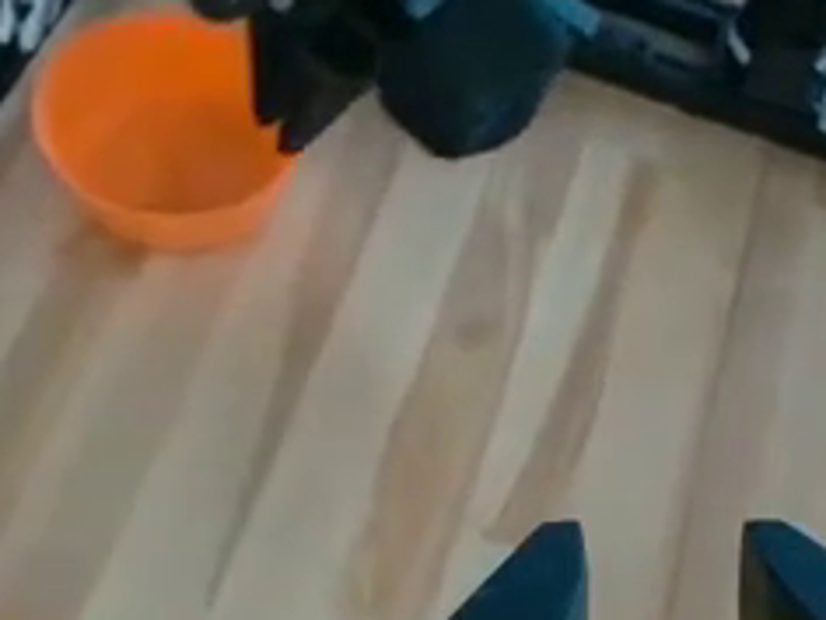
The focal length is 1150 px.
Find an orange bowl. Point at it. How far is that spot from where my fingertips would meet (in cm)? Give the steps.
Where the fingertips would meet: pixel (690, 585), depth: about 10.9 cm
Orange bowl: pixel (159, 148), depth: about 55.4 cm
Ahead = object depth - fingertip depth = 55.4 - 10.9 = 44.5 cm
Right of the fingertips: about -21.5 cm
Down from the fingertips: about -13.6 cm
Straight-line distance = sqrt(ahead^2 + right^2 + down^2) = sqrt(44.5^2 + (-21.5)^2 + (-13.6)^2) = 51.3 cm
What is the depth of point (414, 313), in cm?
55.0
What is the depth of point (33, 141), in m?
0.54
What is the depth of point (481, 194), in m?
0.59
